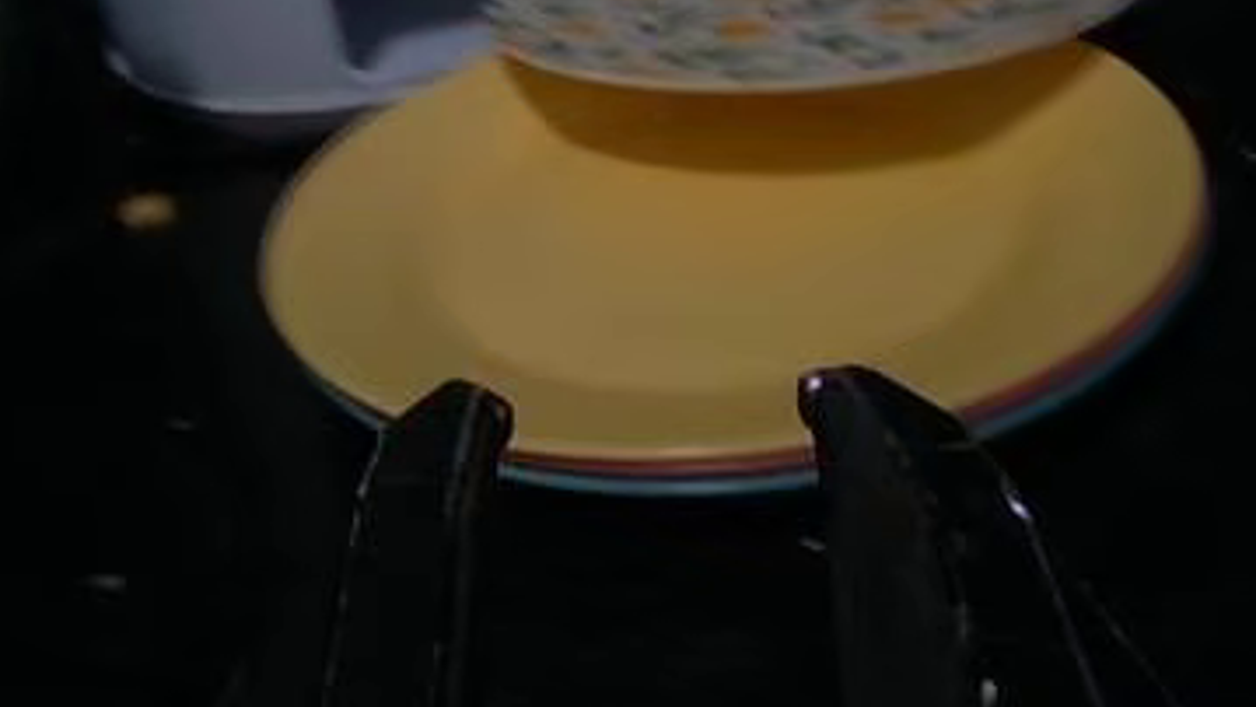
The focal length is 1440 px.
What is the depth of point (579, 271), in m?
0.35
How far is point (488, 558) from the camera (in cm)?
8.4
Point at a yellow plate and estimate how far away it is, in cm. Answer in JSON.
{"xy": [621, 257], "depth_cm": 35.2}
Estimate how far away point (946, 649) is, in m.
0.08
